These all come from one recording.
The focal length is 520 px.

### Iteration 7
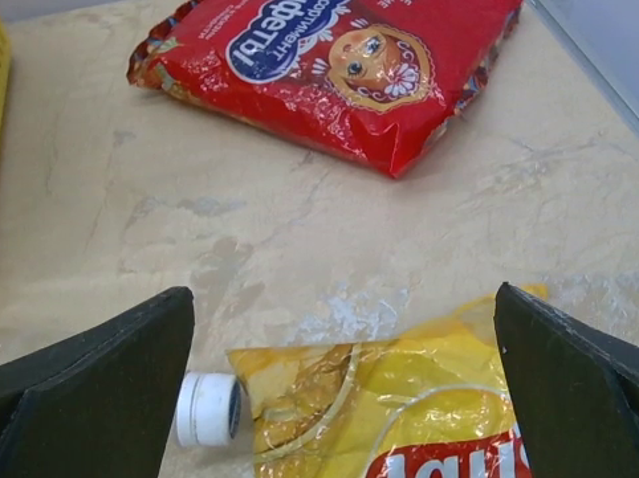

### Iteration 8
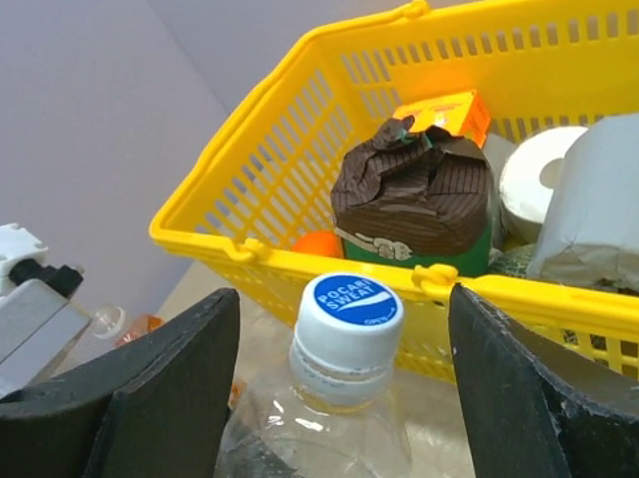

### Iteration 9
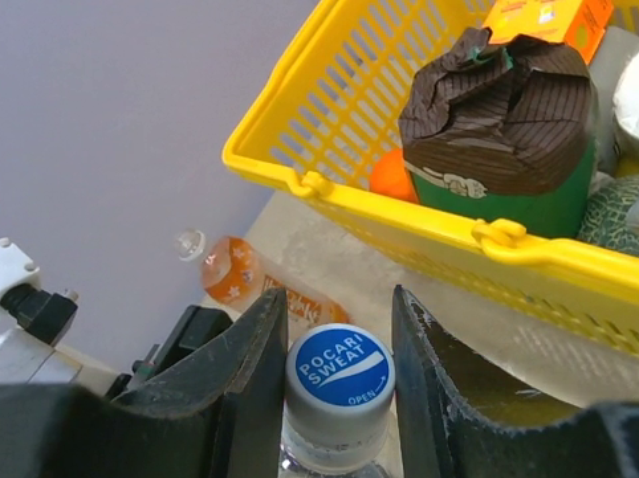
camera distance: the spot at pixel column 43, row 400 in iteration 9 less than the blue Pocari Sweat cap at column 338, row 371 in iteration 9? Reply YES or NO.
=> YES
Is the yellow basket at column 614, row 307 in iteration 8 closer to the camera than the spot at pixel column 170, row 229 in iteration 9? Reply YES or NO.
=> YES
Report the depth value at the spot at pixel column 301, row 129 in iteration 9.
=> 0.505 m
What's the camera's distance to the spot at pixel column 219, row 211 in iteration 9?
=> 0.825 m
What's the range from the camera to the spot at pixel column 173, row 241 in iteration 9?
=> 0.794 m
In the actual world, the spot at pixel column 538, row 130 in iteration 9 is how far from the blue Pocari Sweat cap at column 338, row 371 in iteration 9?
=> 0.221 m
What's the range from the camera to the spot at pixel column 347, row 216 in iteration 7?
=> 0.319 m
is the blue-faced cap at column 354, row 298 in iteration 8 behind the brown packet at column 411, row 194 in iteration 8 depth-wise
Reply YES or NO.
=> NO
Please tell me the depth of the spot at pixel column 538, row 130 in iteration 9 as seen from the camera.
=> 0.287 m
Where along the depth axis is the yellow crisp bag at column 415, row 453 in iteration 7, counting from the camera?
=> 0.204 m
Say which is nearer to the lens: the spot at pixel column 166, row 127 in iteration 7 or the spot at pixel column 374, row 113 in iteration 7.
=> the spot at pixel column 374, row 113 in iteration 7
